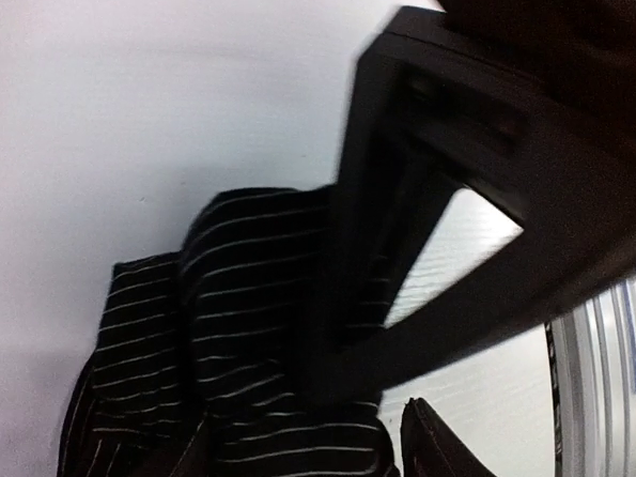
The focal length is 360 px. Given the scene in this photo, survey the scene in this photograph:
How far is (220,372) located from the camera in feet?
0.241

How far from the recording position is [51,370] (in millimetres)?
92

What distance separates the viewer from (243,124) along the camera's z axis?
0.142 meters

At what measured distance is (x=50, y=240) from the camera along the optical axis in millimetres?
103

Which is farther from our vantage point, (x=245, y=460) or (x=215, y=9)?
(x=215, y=9)

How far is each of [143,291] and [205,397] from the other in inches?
1.69

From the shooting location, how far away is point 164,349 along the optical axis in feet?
0.297

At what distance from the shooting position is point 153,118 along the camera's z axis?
0.424 ft

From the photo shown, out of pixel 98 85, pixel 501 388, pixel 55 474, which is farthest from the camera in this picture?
pixel 501 388

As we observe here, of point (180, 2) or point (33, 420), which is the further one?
point (180, 2)

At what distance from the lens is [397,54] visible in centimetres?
6.3

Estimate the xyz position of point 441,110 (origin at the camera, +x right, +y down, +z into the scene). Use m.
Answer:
(0.022, -0.023, 0.060)

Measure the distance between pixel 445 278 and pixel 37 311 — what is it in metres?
0.161

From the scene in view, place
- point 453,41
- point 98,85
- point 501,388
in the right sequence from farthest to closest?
point 501,388
point 98,85
point 453,41

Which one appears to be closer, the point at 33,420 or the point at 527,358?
the point at 33,420

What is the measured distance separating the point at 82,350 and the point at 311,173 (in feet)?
0.355

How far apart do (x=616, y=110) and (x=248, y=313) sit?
0.251 feet

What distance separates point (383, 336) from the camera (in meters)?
0.065

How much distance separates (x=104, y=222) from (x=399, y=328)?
4.10 inches

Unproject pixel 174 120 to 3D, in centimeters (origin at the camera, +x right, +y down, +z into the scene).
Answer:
(-5.7, -4.7, 13.2)

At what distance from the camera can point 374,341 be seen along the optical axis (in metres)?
0.066

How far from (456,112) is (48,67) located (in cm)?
16.4

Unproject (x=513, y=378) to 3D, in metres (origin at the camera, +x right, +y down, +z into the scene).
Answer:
(0.096, 0.069, 0.152)
